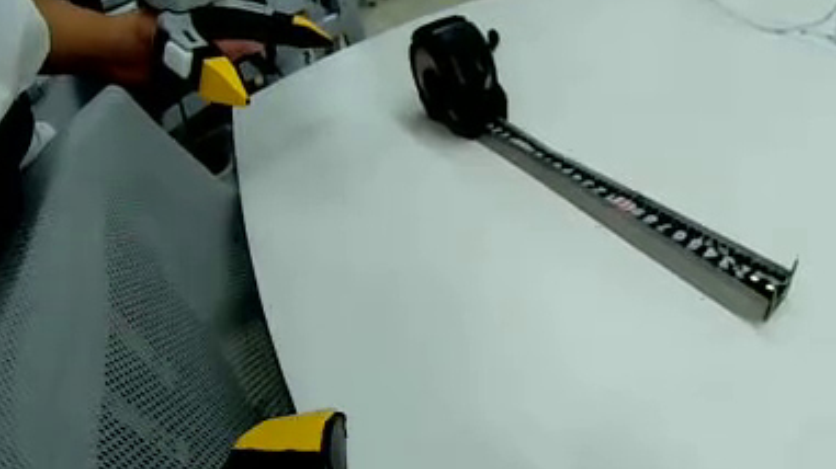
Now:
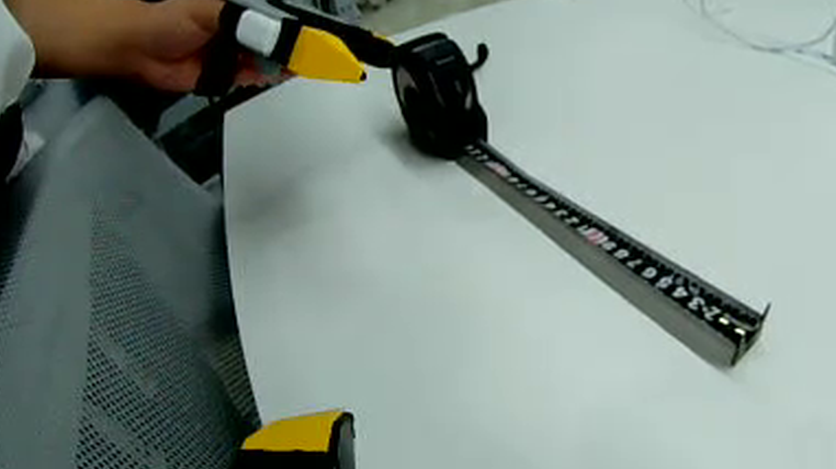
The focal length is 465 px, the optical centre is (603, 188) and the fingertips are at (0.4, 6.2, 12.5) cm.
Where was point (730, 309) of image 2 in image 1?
[760, 267]
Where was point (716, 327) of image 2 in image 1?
[748, 284]
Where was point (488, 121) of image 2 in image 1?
[507, 100]
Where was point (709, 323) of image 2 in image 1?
[741, 280]
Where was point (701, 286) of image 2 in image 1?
[729, 246]
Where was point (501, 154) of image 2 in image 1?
[522, 131]
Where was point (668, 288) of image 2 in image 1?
[698, 249]
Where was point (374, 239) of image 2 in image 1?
[400, 217]
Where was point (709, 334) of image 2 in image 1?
[742, 291]
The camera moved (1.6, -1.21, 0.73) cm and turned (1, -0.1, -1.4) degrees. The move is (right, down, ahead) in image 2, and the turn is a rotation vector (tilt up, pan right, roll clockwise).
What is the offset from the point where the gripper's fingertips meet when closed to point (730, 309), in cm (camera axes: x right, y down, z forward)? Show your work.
Match in image 1: (760, 267)
Lens distortion: small
With the camera's turn undone = (760, 267) rotated by (-1, 0.1, 1.4) degrees = (759, 279)
Shift in y = 279 - 309 = -30 px
Pixels from centre = 279 - 188 = 91 px
Depth = (focal length × move down - pixels from centre × move ahead) / shift = (465 × (-1.21) - 91 × 0.73) / (-30) = (-562.65 - 66.43) / (-30) = -629.08 / (-30) = 21.0 cm
Right of the camera ≈ 6.0 cm
Down from the camera ≈ 5.8 cm
From the fingertips = (right, down, depth) - fingertips = (6.0, 5.8, 21.0) - (0.4, 6.2, 12.5) = (5.6, -0.4, 8.5) cm
Between the fingers? no
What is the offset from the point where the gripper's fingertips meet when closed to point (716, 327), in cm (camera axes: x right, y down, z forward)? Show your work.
Match in image 1: (748, 284)
Lens distortion: small
With the camera's turn undone = (748, 284) rotated by (-1, 0.1, 1.4) degrees = (747, 296)
Shift in x = 747 - 716 = 31 px
Pixels from centre = 747 - 603 = 144 px
Depth = (focal length × move right - pixels from centre × move ahead) / shift = (465 × 1.6 - 144 × 0.73) / 31 = (744 - 105.12) / 31 = 638.88 / 31 = 20.6 cm
Right of the camera ≈ 5.3 cm
Down from the camera ≈ 6.5 cm
From the fingertips = (right, down, depth) - fingertips = (5.3, 6.5, 20.6) - (0.4, 6.2, 12.5) = (4.9, 0.3, 8.1) cm
Between the fingers? no
